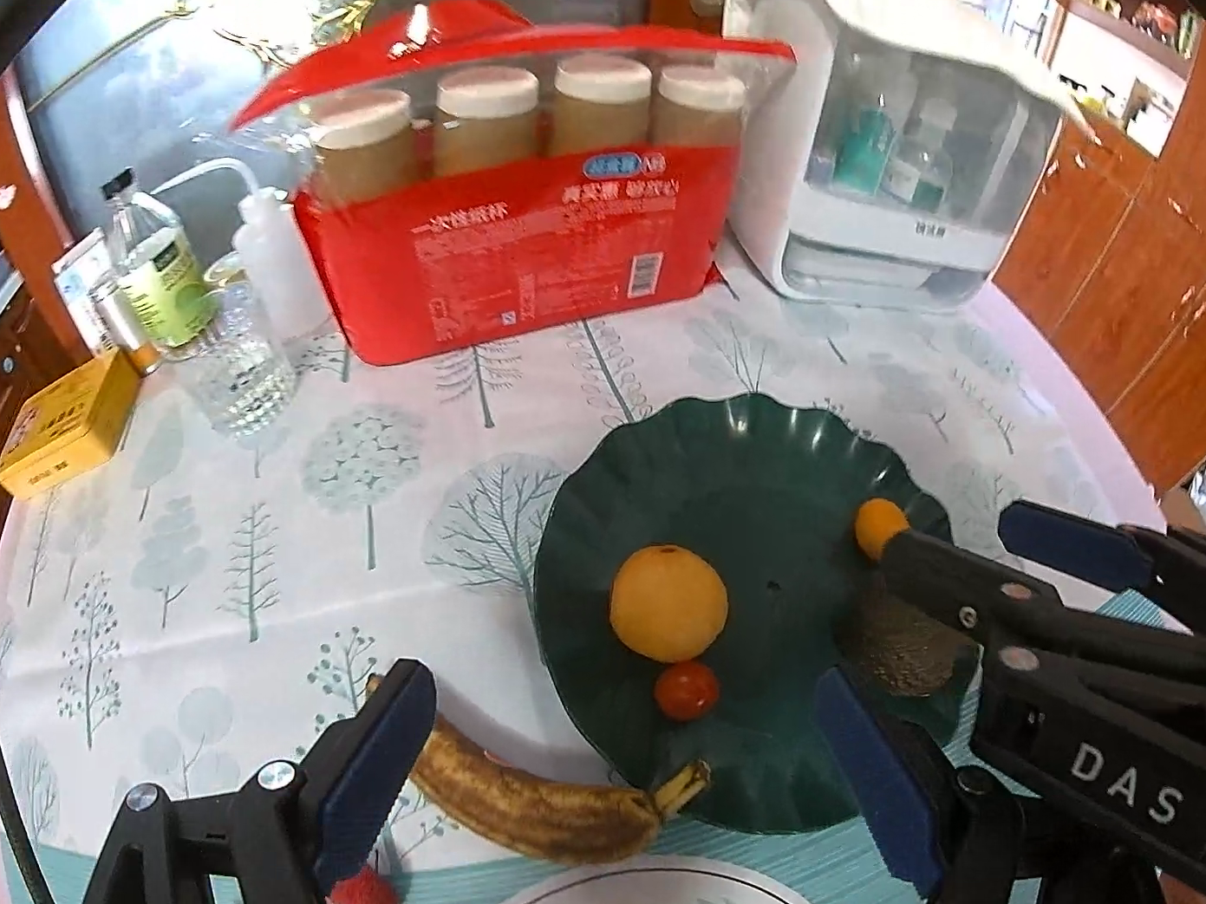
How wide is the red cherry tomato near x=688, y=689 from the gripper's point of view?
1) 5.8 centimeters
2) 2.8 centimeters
2)
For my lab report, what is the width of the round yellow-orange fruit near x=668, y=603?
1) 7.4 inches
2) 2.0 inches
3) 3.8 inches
2)
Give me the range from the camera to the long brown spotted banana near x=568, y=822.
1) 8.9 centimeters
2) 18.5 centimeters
2)
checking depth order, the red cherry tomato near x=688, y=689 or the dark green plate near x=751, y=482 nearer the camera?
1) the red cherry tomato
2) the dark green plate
1)
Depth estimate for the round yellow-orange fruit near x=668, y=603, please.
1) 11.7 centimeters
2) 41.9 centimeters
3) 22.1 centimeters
3)
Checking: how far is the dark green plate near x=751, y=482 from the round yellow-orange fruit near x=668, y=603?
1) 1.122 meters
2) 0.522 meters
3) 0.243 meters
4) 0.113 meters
4)
